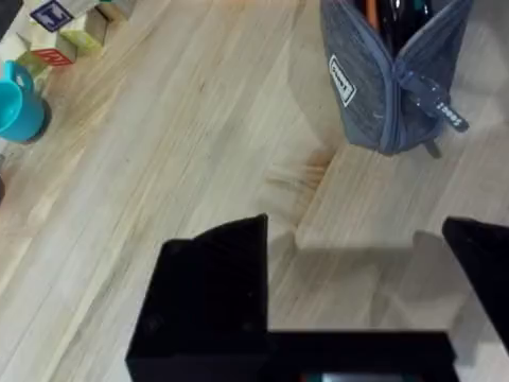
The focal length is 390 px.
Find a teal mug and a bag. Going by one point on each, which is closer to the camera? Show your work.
Teal mug: at (10, 106), depth ≈ 39.8 cm
Bag: at (391, 88), depth ≈ 25.5 cm
Depths: 25.5 < 39.8
Closer to the camera: bag
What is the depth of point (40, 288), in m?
0.365
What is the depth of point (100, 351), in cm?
33.9
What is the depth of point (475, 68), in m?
0.322
